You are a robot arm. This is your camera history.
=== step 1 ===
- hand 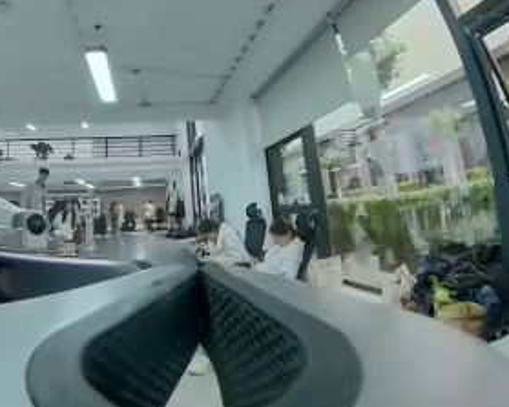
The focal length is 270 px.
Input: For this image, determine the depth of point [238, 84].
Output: 3.15 meters
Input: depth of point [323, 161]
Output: 2.56 meters
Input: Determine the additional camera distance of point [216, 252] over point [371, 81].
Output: 0.83 meters
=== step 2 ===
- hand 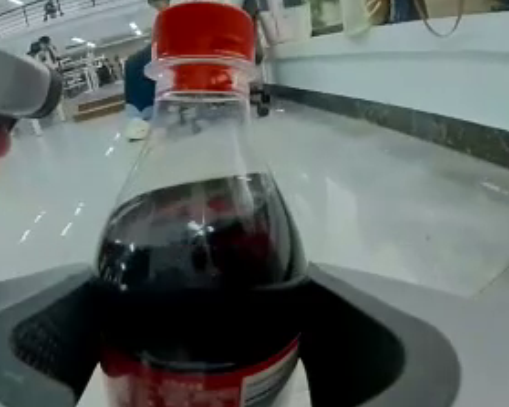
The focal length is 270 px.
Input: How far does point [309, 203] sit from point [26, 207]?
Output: 0.99 meters
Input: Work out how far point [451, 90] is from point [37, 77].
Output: 0.91 meters
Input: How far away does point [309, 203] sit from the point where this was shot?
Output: 0.67 meters
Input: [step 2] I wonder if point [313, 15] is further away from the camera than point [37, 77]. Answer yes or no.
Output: Yes
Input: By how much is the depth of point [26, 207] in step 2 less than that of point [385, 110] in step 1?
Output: 0.95 meters
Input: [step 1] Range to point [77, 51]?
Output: 2.00 meters
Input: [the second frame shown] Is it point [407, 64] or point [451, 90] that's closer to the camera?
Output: Point [451, 90]
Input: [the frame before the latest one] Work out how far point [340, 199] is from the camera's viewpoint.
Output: 2.47 meters
